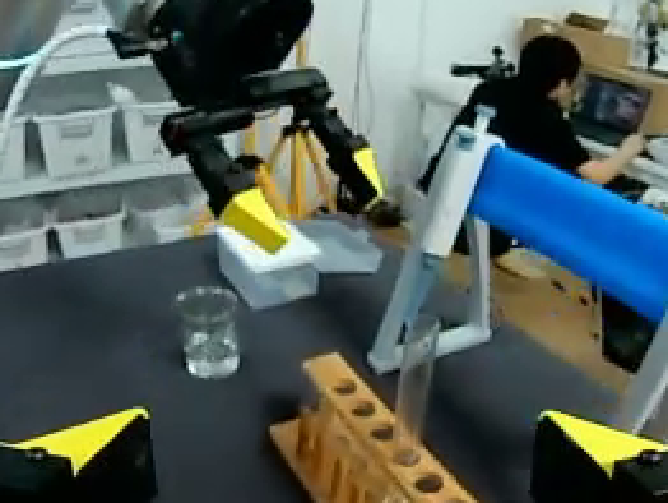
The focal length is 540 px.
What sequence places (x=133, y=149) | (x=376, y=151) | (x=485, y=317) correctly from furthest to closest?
(x=376, y=151), (x=133, y=149), (x=485, y=317)

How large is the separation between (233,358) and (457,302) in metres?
0.33

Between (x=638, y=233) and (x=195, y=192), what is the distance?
85.27 inches

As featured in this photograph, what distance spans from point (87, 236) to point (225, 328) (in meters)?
1.64

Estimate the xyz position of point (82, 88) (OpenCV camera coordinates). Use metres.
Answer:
(-1.014, -0.645, 1.927)

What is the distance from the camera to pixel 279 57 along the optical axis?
341mm

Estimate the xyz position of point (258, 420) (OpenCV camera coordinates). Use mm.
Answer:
(-76, 169, 519)

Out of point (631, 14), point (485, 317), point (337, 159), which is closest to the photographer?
point (337, 159)

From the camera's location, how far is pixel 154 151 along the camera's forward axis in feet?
6.28

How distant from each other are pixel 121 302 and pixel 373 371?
350 mm

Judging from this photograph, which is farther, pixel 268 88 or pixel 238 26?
pixel 268 88

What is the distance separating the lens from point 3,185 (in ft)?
5.41

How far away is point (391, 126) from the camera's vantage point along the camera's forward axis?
3.02 m

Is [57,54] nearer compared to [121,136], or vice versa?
[57,54]

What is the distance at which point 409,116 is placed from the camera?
10.065 ft

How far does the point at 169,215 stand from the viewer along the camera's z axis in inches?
84.88

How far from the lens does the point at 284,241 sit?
304 millimetres

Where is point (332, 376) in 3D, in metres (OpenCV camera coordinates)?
(-0.001, 0.108, 0.456)

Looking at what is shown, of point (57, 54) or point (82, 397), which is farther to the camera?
point (57, 54)

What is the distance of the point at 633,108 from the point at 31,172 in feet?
7.80

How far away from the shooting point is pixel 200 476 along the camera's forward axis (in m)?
0.45

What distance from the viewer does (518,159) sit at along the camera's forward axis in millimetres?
453

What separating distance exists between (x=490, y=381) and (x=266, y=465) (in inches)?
10.74
